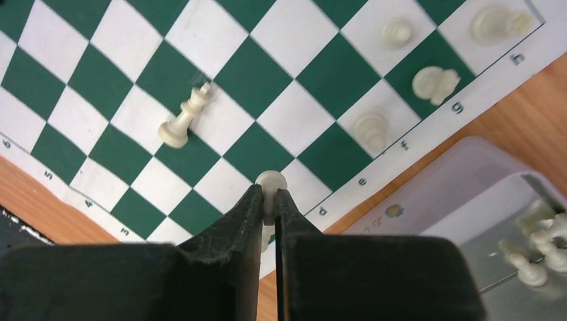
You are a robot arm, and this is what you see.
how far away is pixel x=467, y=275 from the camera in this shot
About 1.2 inches.

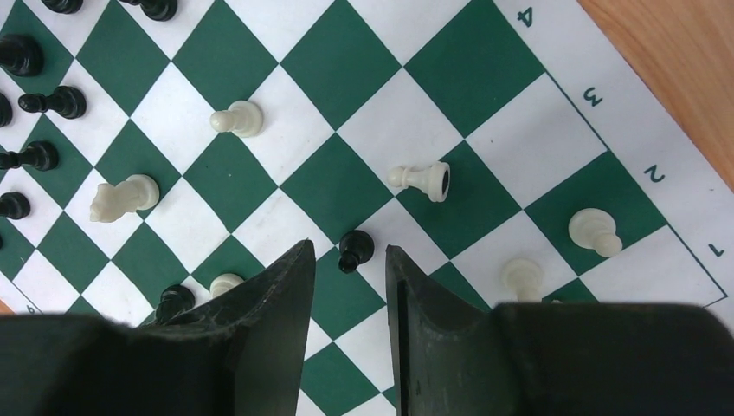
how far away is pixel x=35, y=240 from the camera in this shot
About 8.5 inches.

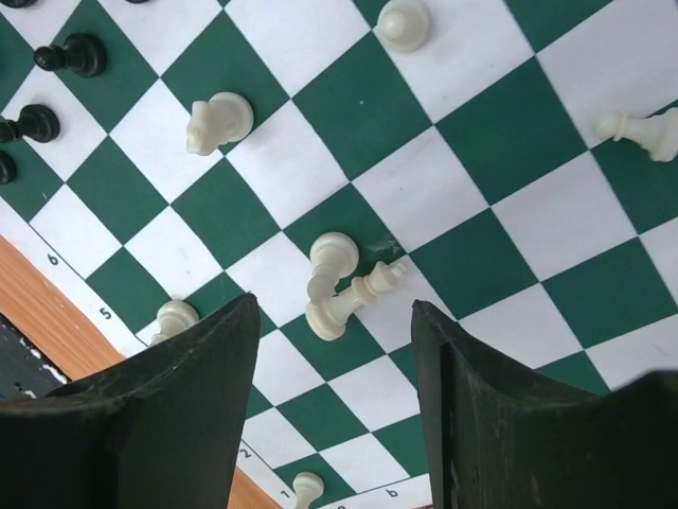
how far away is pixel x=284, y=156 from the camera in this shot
About 6.9 inches.

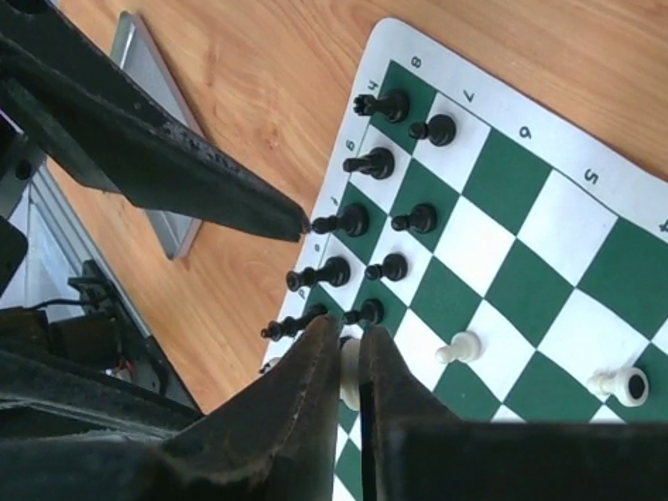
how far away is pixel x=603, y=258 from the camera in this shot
About 9.6 inches.

